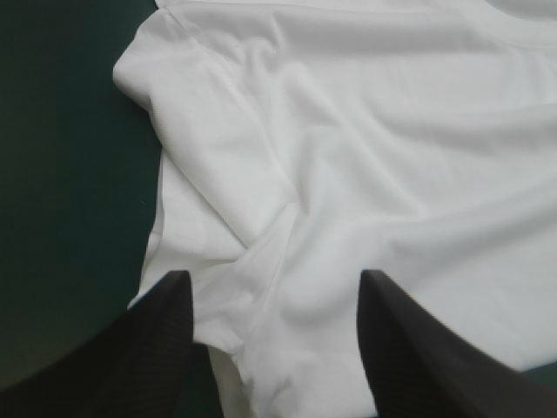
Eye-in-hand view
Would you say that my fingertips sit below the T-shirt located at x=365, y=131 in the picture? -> Yes.
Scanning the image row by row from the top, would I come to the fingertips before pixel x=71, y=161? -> No.
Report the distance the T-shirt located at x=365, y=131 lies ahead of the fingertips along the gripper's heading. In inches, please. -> Approx. 6.2 in.
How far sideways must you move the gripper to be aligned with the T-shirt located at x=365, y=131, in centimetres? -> Just about 5.6 cm right.
